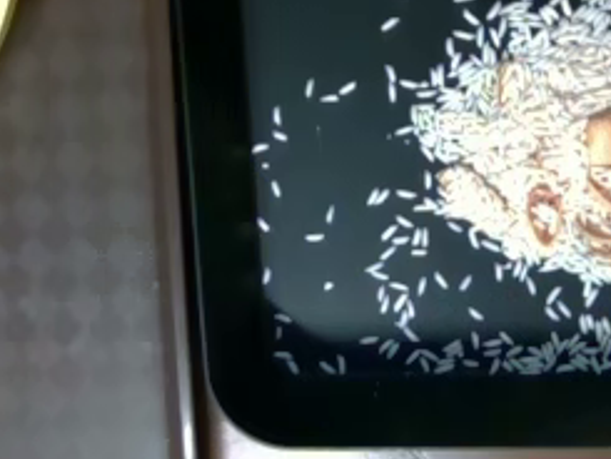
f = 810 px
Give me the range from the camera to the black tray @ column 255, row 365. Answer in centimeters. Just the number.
28.4
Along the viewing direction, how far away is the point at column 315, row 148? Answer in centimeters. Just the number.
27.8
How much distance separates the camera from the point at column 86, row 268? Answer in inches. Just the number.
11.7
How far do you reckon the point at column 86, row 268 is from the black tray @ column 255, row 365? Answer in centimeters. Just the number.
7.2
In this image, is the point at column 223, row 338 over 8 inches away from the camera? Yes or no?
yes
